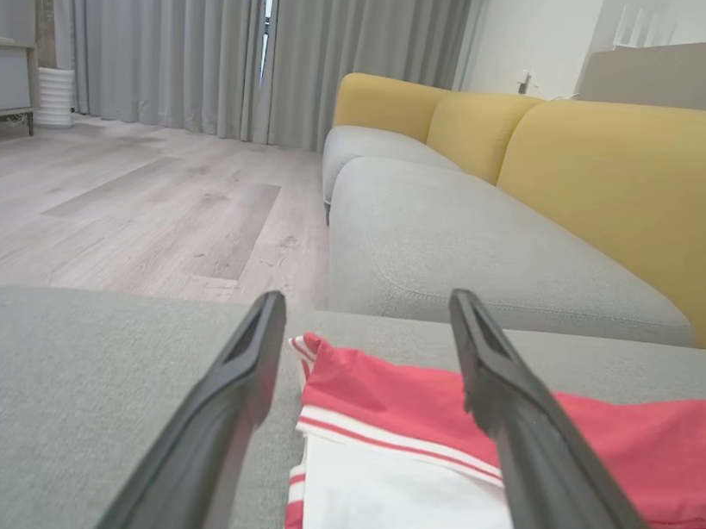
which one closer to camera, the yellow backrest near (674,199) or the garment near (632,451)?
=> The garment.
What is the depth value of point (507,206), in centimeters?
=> ~109.6 cm.
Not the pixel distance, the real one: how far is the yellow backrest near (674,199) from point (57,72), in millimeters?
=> ~3182 mm.
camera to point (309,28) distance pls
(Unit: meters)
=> ~3.244 m.
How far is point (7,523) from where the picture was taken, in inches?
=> ~7.0 in.
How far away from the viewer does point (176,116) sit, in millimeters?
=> ~3404 mm.
